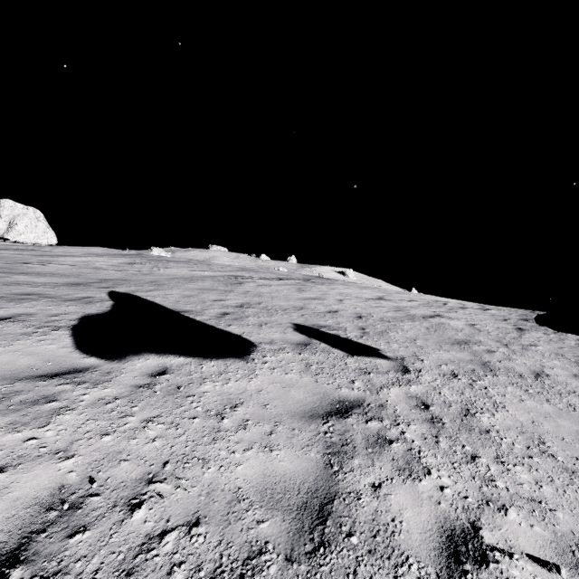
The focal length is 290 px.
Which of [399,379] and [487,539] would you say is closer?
[487,539]

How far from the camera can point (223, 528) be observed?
223 centimetres

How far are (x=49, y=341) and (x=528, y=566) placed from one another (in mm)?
6855

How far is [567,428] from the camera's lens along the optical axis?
4.28 m

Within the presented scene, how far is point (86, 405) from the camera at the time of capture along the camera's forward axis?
350 cm

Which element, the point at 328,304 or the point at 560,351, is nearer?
the point at 560,351

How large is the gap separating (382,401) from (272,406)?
1.74 m

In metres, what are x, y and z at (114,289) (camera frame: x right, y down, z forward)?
(-6.34, -0.02, 10.48)

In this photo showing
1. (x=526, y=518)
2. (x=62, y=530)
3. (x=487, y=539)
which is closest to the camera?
(x=62, y=530)

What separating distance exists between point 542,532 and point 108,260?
68.5 ft

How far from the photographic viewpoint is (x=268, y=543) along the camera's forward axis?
2164 millimetres

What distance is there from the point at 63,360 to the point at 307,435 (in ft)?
12.9

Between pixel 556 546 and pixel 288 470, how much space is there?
2311mm

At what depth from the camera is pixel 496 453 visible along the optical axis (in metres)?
3.52

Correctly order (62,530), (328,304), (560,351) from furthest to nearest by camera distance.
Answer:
(328,304) → (560,351) → (62,530)

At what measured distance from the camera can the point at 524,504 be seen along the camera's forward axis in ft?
9.21

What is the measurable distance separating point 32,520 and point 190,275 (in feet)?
47.4

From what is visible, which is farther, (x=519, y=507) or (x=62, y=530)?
(x=519, y=507)

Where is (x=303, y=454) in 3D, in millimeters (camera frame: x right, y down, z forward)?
(151, 1783, 3127)

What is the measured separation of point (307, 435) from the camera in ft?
11.3

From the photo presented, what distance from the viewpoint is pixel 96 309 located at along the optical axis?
7.39m

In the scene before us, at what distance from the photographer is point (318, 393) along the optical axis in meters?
4.46

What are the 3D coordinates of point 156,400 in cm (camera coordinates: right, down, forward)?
(-174, 145, 378)
